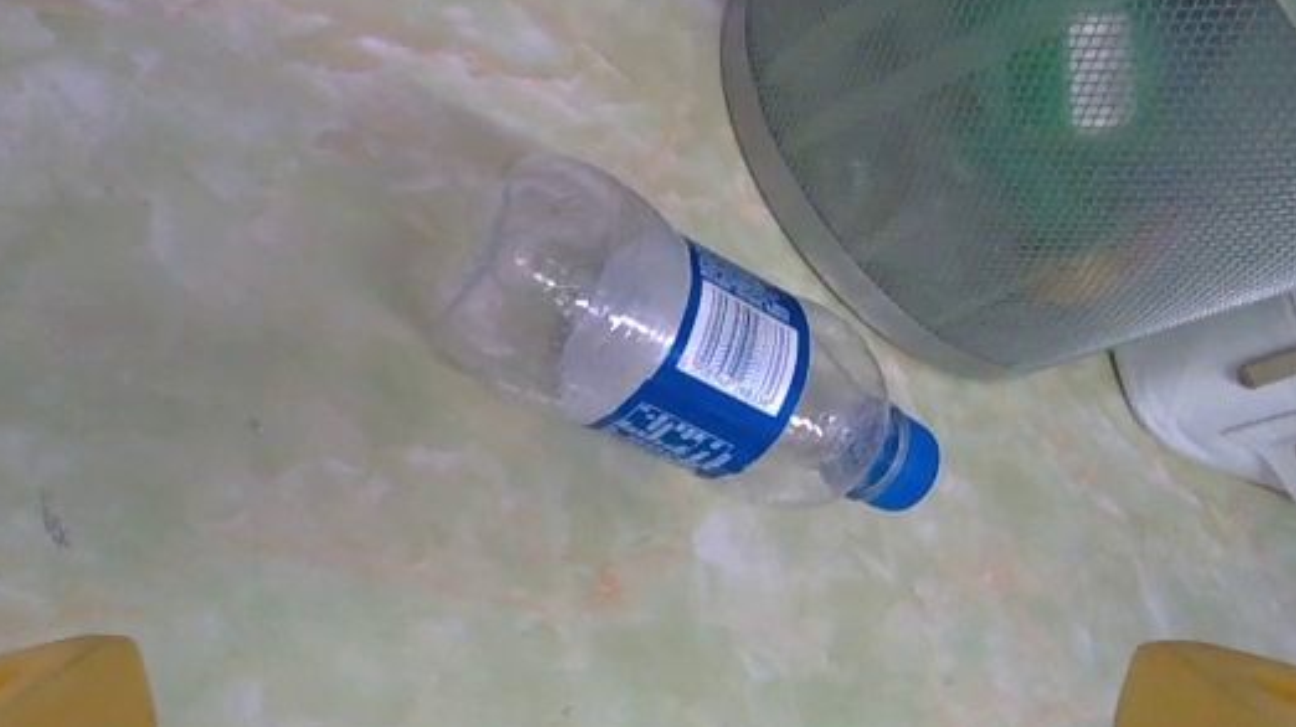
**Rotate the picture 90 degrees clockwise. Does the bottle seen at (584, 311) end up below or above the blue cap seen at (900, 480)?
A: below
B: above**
B

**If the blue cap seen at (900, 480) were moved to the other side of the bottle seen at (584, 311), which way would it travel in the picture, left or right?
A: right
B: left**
B

